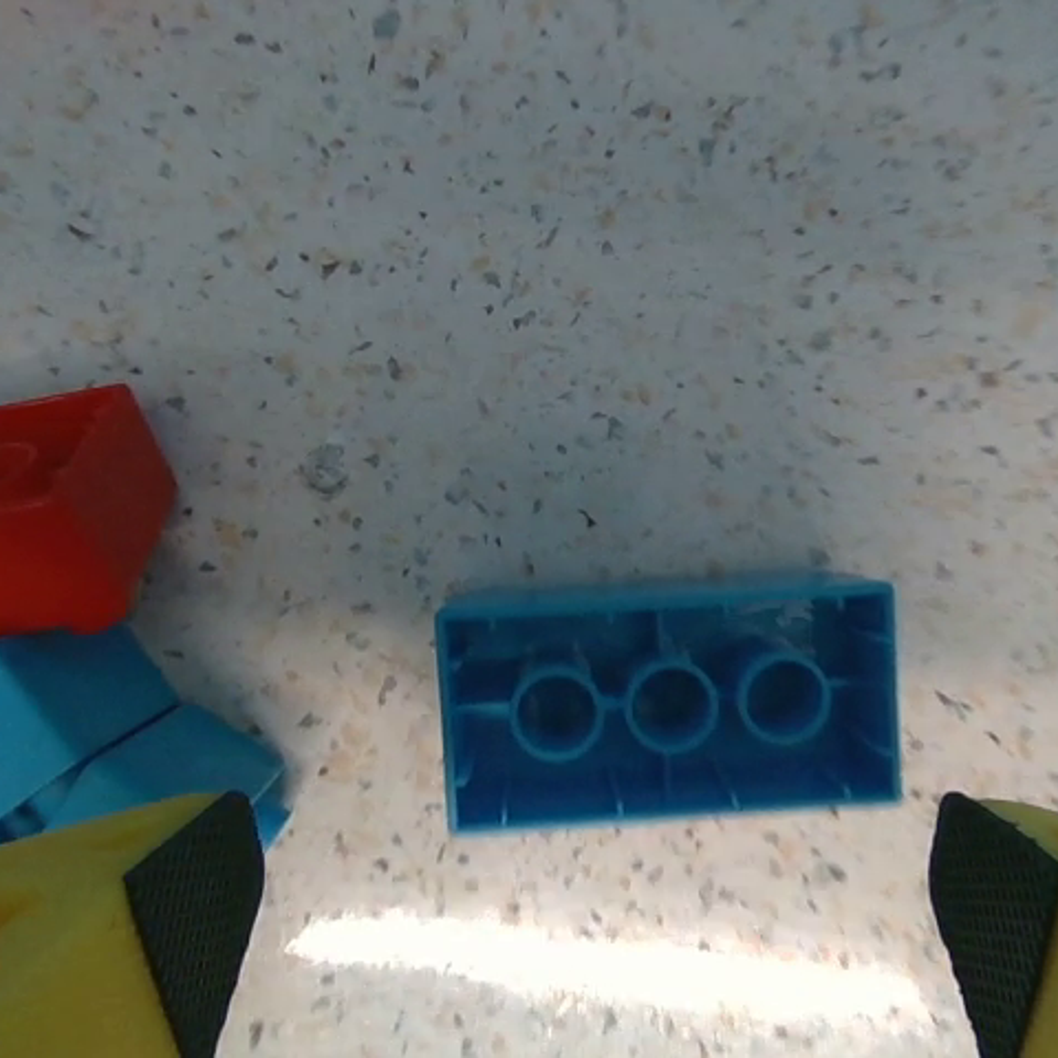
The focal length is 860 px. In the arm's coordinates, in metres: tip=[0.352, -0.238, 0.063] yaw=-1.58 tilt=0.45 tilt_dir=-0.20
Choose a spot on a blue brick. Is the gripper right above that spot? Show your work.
Blue brick: pixel (668, 702)
Spot straight below the gripper: (578, 763)
Error right in the picture ≈ 0.014 m
Error up in the picture ≈ 0.007 m
Picture right, in the arm's axes = (cos(yaw), sin(yaw)) = (cos(-1.58), sin(-1.58)) = (-0.009, -1.000)
Picture up, in the arm's axes = (-sin(yaw), cos(yaw)) = (1.000, -0.009)
Move = error right × picture right + error up × picture up = 0.014 × (-0.009, -1.000) + 0.007 × (1.000, -0.009) = (0.007, -0.014) m
New position = tip + move = (0.352, -0.238) + (0.007, -0.014) = (0.359, -0.252) m
Distance to move = √(0.007² + (-0.014)²) = 0.016 m
Lined up (within 0.02 m)? 0.016 < 0.02, so yes
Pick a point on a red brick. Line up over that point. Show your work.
Red brick: pixel (12, 519)
Spot straight below the gripper: (578, 763)
Error right in the picture ≈ -0.070 m
Error up in the picture ≈ 0.034 m
Picture right, in the arm's axes = (cos(yaw), sin(yaw)) = (cos(-1.58), sin(-1.58)) = (-0.009, -1.000)
Picture up, in the arm's axes = (-sin(yaw), cos(yaw)) = (1.000, -0.009)
Move = error right × picture right + error up × picture up = -0.070 × (-0.009, -1.000) + 0.034 × (1.000, -0.009) = (0.035, 0.070) m
New position = tip + move = (0.352, -0.238) + (0.035, 0.070) = (0.387, -0.168) m
Distance to move = √(0.035² + 0.070²) = 0.078 m
Lined up to begin with (within 0.02 m)? 0.078 ≥ 0.02, so no
